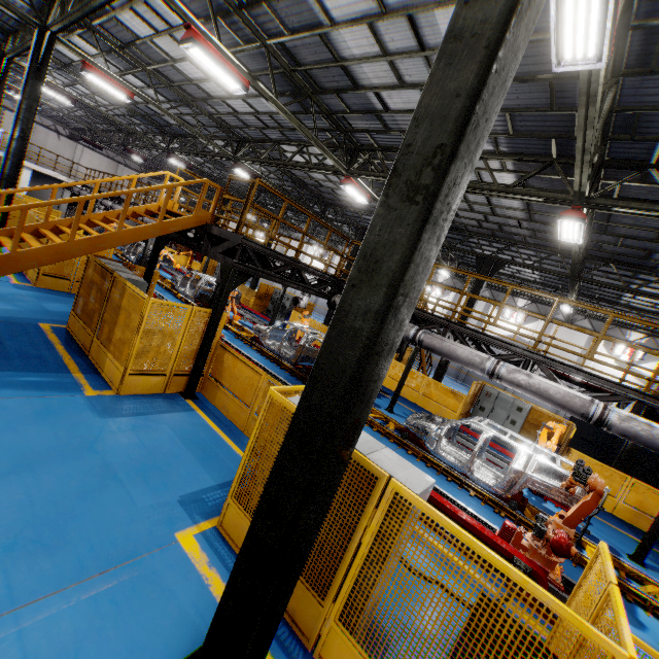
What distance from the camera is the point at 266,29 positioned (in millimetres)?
8227

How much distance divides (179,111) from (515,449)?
23058mm

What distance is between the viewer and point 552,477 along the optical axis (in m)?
9.34

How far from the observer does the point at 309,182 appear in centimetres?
1998

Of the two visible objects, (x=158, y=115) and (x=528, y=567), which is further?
(x=158, y=115)

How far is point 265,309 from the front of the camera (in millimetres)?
25625

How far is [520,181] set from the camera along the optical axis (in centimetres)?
906

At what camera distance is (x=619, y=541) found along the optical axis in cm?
986

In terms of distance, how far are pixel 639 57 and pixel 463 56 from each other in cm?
594

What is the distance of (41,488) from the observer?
4.34 meters

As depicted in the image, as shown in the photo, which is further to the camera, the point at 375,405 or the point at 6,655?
the point at 375,405

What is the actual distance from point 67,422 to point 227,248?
4689mm

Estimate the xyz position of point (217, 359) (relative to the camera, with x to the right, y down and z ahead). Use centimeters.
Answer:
(-288, 78, 851)

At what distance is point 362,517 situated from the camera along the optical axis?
3555mm

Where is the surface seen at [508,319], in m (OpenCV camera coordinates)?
(15.76, -0.86, 29.06)

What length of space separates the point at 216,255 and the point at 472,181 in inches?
365

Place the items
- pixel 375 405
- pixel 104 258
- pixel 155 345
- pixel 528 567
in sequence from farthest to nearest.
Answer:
pixel 375 405 > pixel 104 258 > pixel 155 345 > pixel 528 567

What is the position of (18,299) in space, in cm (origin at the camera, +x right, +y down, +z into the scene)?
(-950, -93, 1005)

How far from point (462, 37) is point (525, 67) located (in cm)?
605

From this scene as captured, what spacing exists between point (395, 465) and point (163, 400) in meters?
5.99

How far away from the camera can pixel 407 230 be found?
225cm

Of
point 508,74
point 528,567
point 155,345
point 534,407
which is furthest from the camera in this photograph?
point 534,407
